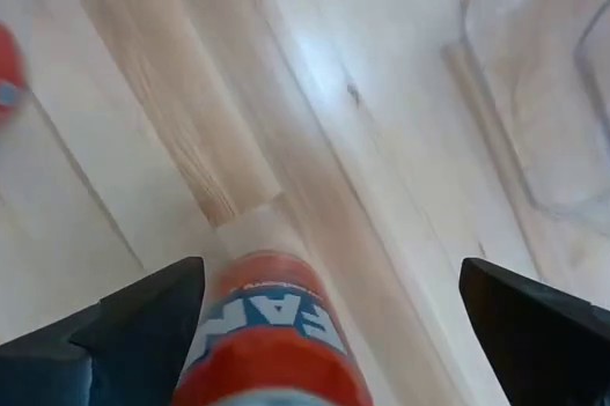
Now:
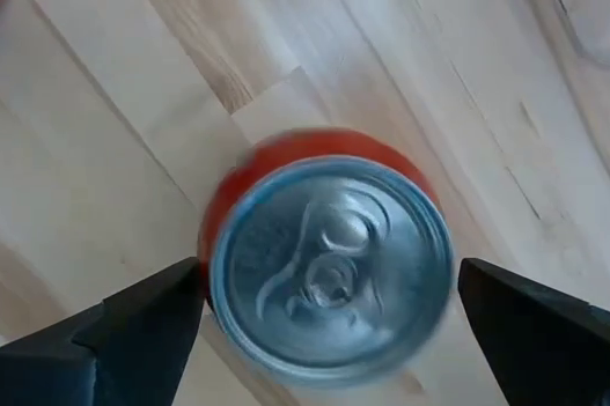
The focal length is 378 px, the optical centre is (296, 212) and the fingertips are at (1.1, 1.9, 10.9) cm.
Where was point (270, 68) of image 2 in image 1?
[255, 190]
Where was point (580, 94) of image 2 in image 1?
[531, 236]
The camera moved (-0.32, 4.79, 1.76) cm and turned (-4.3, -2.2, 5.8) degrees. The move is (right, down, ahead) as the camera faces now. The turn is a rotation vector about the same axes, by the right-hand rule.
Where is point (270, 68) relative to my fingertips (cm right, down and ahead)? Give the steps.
In image 1: (255, 190)
Lens distortion: small
With the camera's turn undone = (255, 190) rotated by (4.3, 2.2, -5.8) degrees = (266, 165)
Parallax in y = 165 − 68 = 97 px
Pixels from centre = 165 − 212 = -47 px
Depth = (focal length × move down − pixels from centre × move ahead) ÷ parallax = (378 × 4.79 − (-47) × 1.76) ÷ 97 = (1810.62 − (-82.72)) ÷ 97 = 1893.34 ÷ 97 = 19.5 cm
Right of the camera = (x − centre x) × depth ÷ focal length = (270 − 296) × 19.5 ÷ 378 = -1.3 cm
Down from the camera = (y − centre y) × depth ÷ focal length = (68 − 212) × 19.5 ÷ 378 = -7.4 cm
Offset = (right, down, depth) − fingertips = (-1.3, -7.4, 19.5) − (1.1, 1.9, 10.9) = (-2.4, -9.3, 8.6) cm
Between the fingers? no
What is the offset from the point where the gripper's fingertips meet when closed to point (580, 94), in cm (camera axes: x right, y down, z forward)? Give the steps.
In image 1: (531, 236)
Lens distortion: small
With the camera's turn undone = (531, 236) rotated by (4.3, 2.2, -5.8) degrees = (552, 183)
Parallax in y = 183 − 94 = 89 px
Pixels from centre = 183 − 212 = -29 px
Depth = (focal length × move down − pixels from centre × move ahead) ÷ parallax = (378 × 4.79 − (-29) × 1.76) ÷ 89 = (1810.62 − (-51.04)) ÷ 89 = 1861.66 ÷ 89 = 20.9 cm
Right of the camera ≈ 15.9 cm
Down from the camera ≈ -6.6 cm
Offset = (right, down, depth) − fingertips = (15.9, -6.6, 20.9) − (1.1, 1.9, 10.9) = (14.8, -8.5, 10.0) cm
Between the fingers? no
